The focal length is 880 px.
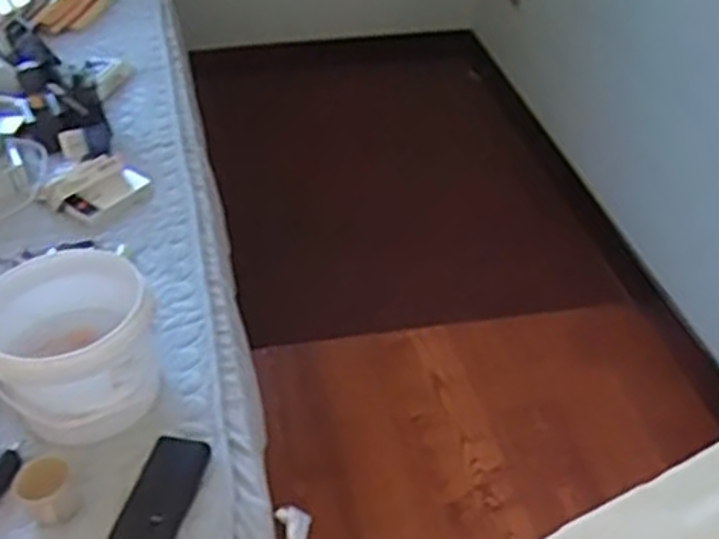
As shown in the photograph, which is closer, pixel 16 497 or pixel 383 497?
pixel 16 497

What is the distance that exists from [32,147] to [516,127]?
54.85 inches

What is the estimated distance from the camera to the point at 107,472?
102.9 cm

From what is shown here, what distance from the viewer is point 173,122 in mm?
1555

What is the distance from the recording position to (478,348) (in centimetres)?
178.6

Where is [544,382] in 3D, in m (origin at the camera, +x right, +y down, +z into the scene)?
(0.355, 0.218, 1.700)

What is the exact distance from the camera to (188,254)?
130.1cm

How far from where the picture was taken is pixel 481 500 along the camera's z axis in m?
1.52

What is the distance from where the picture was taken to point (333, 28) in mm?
2884

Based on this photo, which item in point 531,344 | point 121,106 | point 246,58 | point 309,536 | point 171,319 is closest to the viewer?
point 171,319

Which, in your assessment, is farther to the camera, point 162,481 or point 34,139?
point 34,139

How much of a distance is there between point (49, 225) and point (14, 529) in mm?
563

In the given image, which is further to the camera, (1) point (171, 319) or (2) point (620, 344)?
(2) point (620, 344)

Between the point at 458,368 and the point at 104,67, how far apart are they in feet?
2.92

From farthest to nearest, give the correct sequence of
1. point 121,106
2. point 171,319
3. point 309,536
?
point 121,106 → point 309,536 → point 171,319

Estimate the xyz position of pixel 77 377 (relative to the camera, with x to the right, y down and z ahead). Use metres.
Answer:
(-0.313, 0.120, 0.971)

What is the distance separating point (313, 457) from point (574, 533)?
3.173ft

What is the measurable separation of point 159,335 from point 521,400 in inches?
30.83

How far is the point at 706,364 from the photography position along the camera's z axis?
1.70 meters

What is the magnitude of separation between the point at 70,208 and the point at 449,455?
775 millimetres

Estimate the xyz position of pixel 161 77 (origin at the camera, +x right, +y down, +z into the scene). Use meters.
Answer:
(-0.376, -0.364, 1.684)

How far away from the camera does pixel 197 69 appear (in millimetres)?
2315

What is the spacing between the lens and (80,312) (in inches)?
43.74
